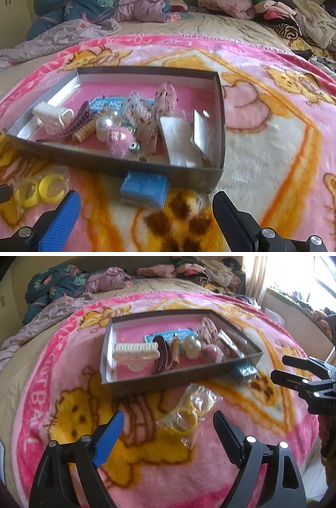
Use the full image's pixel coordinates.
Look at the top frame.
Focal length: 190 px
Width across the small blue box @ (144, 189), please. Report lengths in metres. 0.044 metres
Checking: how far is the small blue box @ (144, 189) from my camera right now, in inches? 6.8 inches
